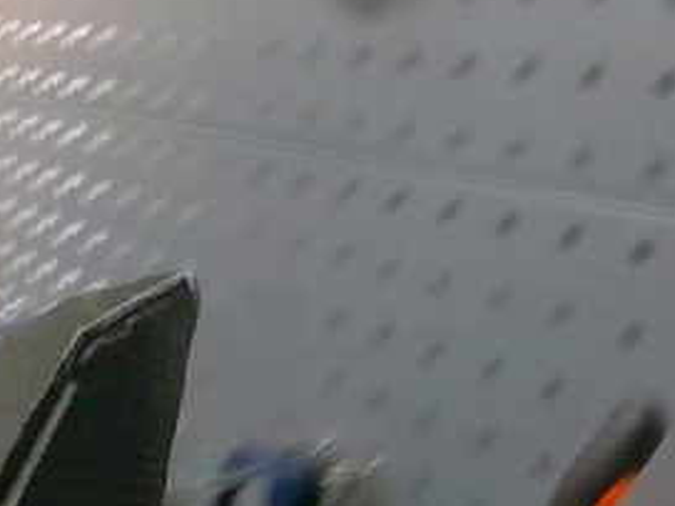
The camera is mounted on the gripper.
shallower of the point at 8,105 and the point at 384,8:
the point at 384,8
camera-to-point at 200,88 distance:
43.3 centimetres
farther target (the point at 673,98, the point at 437,76):
the point at 437,76
range to the point at 359,155:
36.8 centimetres
